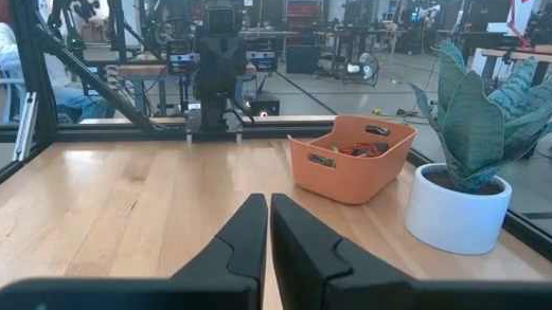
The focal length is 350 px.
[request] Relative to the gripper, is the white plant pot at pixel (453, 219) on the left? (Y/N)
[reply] N.
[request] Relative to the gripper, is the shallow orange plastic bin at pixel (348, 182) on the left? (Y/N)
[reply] N.
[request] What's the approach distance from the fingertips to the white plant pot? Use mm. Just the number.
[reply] 227
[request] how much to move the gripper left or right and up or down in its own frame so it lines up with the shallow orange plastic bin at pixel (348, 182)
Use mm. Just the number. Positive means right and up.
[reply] 148, -138
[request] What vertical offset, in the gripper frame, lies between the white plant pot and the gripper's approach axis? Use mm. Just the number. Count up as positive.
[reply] -133
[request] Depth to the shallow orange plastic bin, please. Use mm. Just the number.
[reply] 472
